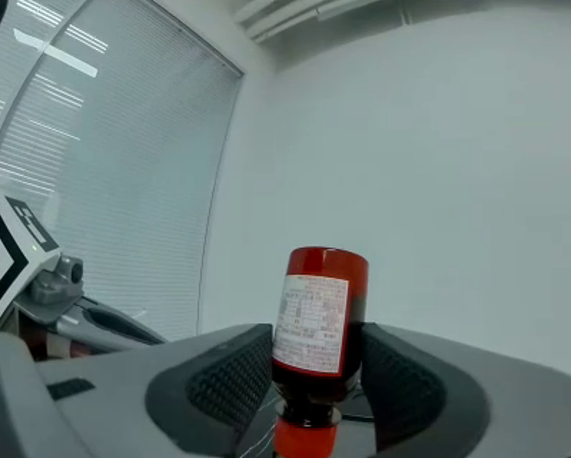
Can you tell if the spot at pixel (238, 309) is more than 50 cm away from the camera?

yes

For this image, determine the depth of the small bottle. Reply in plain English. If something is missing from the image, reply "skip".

The camera is separated from the small bottle by 9.7 cm.

